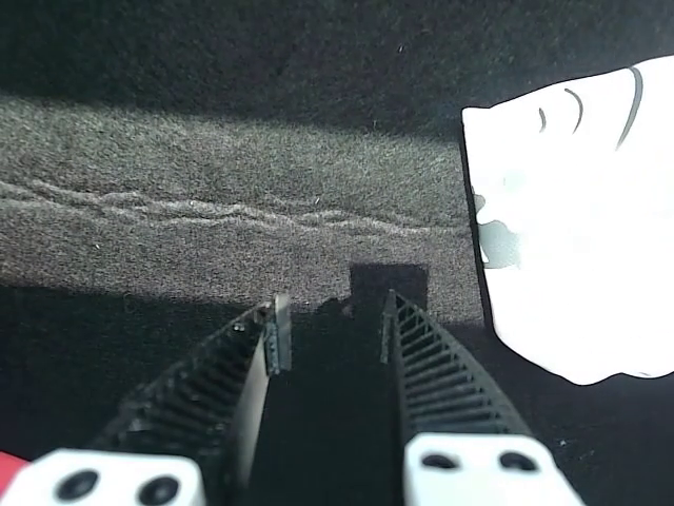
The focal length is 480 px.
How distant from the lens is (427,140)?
0.198 m

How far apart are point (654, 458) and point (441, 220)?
0.190m

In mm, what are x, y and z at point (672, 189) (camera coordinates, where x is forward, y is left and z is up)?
(203, -147, 24)

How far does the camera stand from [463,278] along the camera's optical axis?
22.2 cm

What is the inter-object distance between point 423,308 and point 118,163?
0.483ft

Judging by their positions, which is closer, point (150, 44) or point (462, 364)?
point (462, 364)

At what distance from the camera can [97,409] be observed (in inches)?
9.14

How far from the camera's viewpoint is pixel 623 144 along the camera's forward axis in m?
0.198

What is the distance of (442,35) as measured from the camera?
0.184 m

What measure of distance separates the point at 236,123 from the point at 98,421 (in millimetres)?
160

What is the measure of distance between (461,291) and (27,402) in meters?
0.212

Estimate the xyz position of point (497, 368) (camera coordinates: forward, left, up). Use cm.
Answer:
(24.0, -8.6, -6.1)

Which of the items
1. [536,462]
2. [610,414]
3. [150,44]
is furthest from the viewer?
[610,414]

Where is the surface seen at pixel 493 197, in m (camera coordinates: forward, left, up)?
(0.206, -0.072, 0.020)

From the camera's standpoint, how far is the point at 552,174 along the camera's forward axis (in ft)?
0.663

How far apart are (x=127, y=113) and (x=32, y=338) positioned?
0.372ft

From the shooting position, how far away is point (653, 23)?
0.611ft

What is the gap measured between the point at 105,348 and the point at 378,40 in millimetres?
179

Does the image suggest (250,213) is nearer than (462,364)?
No

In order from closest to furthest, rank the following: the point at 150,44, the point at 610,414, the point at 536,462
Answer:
the point at 536,462
the point at 150,44
the point at 610,414

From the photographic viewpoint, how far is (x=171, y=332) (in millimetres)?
221

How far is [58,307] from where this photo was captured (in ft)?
0.698
